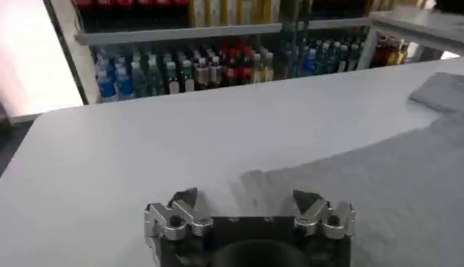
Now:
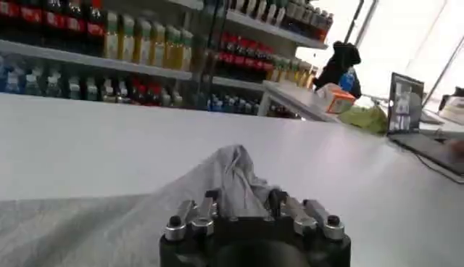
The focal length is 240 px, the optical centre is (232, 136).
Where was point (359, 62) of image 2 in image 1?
out of view
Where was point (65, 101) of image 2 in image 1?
[233, 91]
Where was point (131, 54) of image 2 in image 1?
[219, 14]
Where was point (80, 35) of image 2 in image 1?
[168, 8]
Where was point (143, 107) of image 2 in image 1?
[305, 80]
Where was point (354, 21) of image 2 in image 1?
out of view
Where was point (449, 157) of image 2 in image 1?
out of view
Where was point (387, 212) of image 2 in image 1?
out of view
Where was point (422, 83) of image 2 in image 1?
out of view
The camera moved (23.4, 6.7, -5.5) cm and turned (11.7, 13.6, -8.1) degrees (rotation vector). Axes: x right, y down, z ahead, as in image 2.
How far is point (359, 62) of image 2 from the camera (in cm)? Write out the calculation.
Match in image 1: out of view, so can't triangulate
Estimated depth: about 161.8 cm
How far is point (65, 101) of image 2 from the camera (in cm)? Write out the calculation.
Match in image 1: (233, 91)
Lens distortion: small
With the camera's turn undone = (233, 91) rotated by (-11.7, -13.6, 8.1) degrees = (178, 137)
Disparity in x = 178 - 65 = 113 px
Pixels from centre = 178 - 232 = -54 px
Depth = (focal length * move right - pixels from centre * move ahead) / disparity = (240 * 23.4 - (-54) * (-5.5)) / 113 = (5616 - 297) / 113 = 5319 / 113 = 47.1 cm
